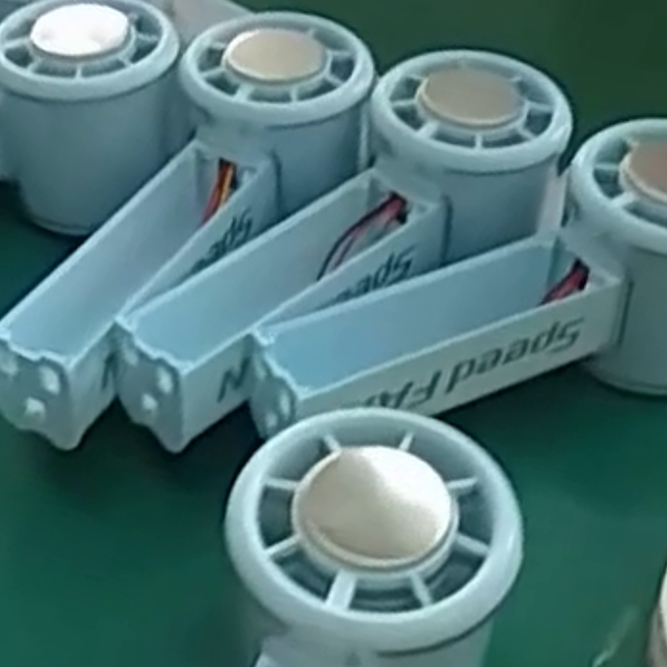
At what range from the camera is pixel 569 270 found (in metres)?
0.36

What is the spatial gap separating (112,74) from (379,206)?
0.09 metres

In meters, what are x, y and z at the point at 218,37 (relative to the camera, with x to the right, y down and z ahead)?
(-0.035, -0.090, 0.390)

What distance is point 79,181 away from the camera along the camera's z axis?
407 mm

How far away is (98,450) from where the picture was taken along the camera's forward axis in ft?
1.12

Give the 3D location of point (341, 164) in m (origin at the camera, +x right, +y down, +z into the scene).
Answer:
(0.002, -0.050, 0.380)

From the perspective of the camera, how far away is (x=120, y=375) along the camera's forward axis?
1.097 ft

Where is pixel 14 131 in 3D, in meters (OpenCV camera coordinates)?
(-0.099, -0.063, 0.399)

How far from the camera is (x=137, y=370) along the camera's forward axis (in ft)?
1.08

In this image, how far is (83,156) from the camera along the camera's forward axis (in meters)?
0.40

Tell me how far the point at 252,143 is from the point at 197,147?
0.74 inches

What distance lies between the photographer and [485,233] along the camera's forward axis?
36.0 centimetres

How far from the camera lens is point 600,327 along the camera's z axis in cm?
35.6

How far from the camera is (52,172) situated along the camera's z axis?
1.333 ft

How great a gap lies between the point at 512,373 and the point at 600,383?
36 millimetres

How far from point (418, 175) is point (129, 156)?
3.78 inches
